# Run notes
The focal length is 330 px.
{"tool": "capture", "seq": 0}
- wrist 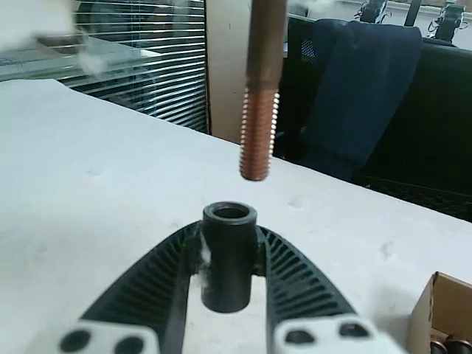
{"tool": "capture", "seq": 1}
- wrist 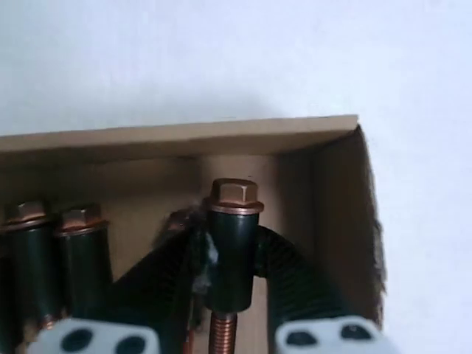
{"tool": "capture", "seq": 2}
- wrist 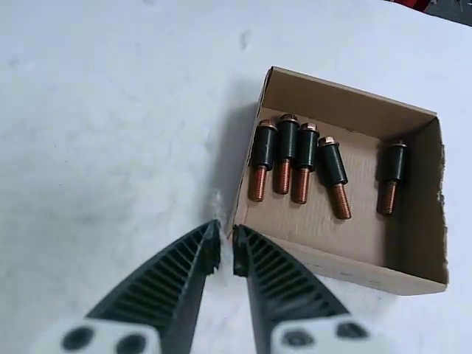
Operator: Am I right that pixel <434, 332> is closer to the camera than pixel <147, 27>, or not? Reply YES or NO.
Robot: YES
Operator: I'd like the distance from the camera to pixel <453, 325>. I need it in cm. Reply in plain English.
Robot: Pixel <453, 325> sits about 27 cm away.
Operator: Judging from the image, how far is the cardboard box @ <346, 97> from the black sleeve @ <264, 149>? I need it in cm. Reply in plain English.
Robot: Somewhere around 9 cm.
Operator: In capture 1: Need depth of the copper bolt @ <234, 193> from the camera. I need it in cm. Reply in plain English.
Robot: Looks like 12 cm.
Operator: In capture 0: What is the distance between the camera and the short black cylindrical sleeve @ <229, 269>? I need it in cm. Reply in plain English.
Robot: About 12 cm from the camera.
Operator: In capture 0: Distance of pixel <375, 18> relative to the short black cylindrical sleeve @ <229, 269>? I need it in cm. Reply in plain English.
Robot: Around 114 cm.
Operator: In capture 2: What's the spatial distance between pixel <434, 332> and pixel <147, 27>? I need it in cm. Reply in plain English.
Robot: Around 38 cm.
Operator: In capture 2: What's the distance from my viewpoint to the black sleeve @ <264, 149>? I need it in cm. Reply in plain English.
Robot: About 29 cm.
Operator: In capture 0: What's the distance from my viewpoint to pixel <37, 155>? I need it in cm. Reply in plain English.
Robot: The camera is 43 cm from pixel <37, 155>.
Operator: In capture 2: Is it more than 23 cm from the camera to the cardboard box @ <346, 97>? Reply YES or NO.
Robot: YES
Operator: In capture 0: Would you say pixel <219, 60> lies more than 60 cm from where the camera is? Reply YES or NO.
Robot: YES
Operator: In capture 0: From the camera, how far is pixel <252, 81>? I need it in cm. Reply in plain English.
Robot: About 9 cm.
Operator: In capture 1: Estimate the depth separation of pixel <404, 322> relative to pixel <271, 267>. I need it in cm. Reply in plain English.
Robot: Close to 6 cm.
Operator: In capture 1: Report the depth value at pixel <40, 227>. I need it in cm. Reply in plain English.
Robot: Its depth is about 13 cm.
